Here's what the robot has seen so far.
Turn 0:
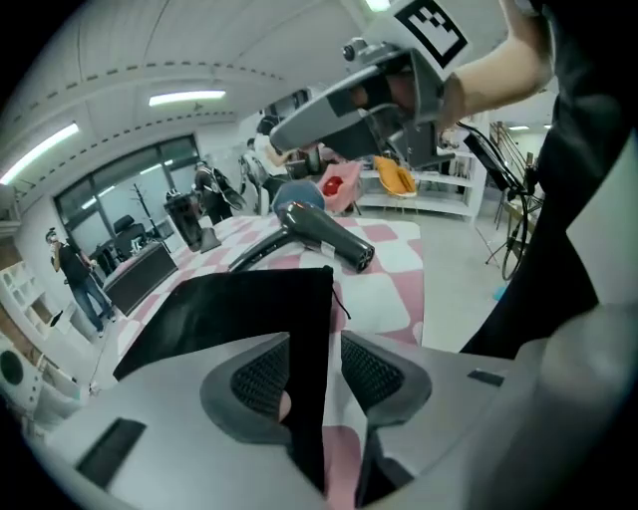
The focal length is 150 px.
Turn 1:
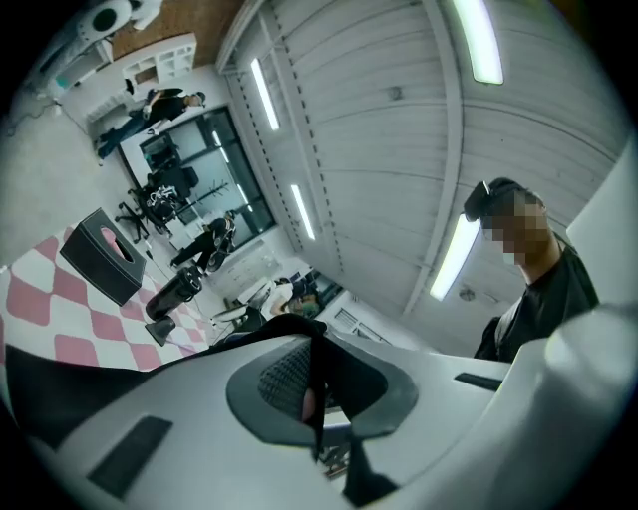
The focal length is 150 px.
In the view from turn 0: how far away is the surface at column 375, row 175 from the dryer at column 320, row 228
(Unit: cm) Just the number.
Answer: 268.4
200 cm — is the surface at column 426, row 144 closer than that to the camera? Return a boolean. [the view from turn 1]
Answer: True
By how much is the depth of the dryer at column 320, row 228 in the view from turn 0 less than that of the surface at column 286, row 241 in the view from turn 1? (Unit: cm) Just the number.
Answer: 454.3
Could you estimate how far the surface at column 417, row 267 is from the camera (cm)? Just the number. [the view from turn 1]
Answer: 208.1
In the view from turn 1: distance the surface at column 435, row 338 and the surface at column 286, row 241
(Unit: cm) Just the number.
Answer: 476.8
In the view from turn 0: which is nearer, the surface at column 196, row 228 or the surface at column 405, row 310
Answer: surface at column 405, row 310
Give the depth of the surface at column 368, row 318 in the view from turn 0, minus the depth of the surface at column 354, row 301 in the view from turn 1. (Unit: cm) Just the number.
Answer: -456.2
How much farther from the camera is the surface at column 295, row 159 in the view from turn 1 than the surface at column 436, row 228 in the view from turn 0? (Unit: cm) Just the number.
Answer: 81.0
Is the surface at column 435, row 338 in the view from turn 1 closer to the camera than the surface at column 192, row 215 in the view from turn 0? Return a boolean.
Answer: False
